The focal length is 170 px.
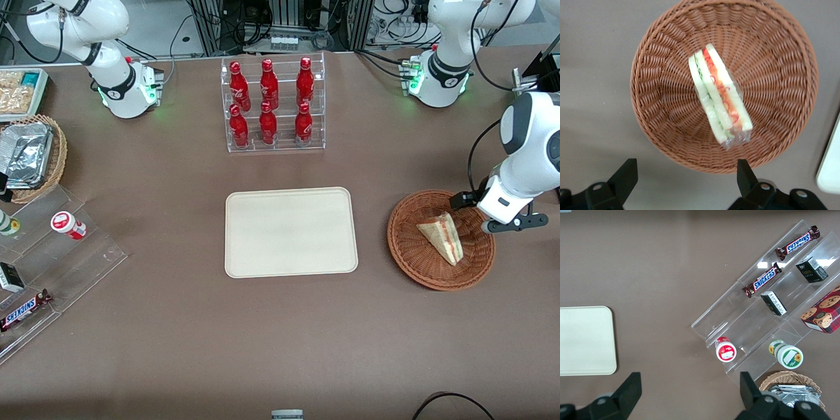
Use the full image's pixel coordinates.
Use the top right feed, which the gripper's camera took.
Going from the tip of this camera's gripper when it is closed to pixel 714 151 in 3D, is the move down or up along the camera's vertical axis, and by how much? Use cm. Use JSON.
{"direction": "down", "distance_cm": 3.4}

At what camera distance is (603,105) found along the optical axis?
339mm

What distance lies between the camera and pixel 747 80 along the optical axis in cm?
30.0

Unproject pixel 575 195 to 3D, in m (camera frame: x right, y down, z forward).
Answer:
(-0.078, 0.055, 0.105)

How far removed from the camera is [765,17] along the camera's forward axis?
0.781ft

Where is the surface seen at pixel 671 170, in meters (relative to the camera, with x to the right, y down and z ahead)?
(-0.065, 0.139, 0.376)

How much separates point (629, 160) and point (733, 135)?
0.119 metres

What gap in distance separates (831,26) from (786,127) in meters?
0.182

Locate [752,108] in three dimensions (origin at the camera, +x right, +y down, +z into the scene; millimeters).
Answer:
(94, 3, 313)

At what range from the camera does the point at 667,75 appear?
0.304 metres

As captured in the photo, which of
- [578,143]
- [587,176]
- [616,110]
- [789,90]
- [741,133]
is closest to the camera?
[741,133]

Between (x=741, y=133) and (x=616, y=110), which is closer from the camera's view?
(x=741, y=133)

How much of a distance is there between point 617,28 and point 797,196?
0.343 m

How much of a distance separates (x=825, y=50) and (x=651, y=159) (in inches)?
15.52

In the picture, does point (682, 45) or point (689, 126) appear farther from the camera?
point (689, 126)

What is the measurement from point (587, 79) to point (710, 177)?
324mm

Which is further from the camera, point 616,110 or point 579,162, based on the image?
point 579,162

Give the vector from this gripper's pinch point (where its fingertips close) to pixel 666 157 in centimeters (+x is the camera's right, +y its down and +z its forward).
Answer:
(-6.4, 5.6, 20.4)

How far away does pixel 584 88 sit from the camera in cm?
33.1

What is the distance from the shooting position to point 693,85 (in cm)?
30.0

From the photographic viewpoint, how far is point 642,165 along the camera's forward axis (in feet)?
1.235

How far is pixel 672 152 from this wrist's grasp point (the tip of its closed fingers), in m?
0.148

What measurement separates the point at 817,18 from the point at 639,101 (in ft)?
1.062

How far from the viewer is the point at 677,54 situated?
0.293 metres

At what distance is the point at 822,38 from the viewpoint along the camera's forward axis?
28.7 centimetres

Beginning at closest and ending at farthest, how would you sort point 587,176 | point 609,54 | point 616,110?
point 609,54
point 616,110
point 587,176

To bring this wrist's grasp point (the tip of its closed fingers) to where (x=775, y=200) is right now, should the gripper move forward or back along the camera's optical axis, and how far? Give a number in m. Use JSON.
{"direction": "back", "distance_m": 0.067}
